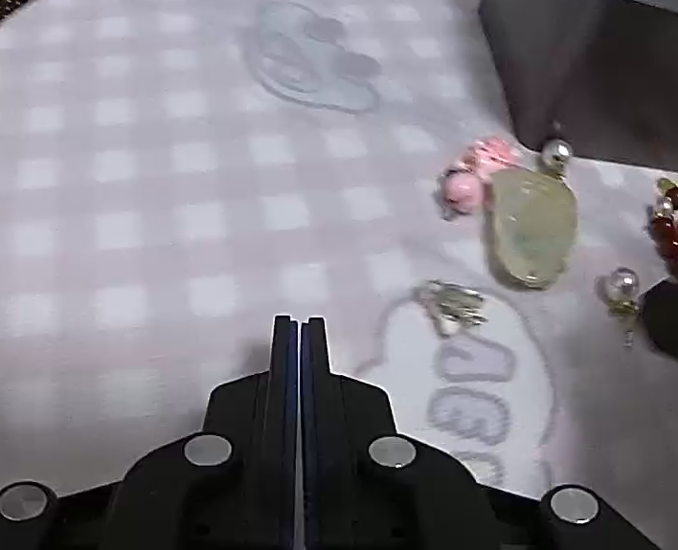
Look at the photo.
**Question:** How far is the point at (6, 206) from where the picture was taken? Roughly is fine.
**Answer:** 6 inches.

**Question:** The point at (546, 528) or the point at (102, 230): which one is farther away from the camera?
**Answer:** The point at (102, 230).

**Question:** The point at (416, 470) or the point at (439, 171), farther from camera?
**Answer:** The point at (439, 171).

**Question:** Depth estimate for the point at (535, 67), please. Roughly is fine.
**Answer:** 7 inches.

**Question:** From the viewpoint of this shot, is the point at (346, 220) under 20 inches away?
**Answer:** Yes.

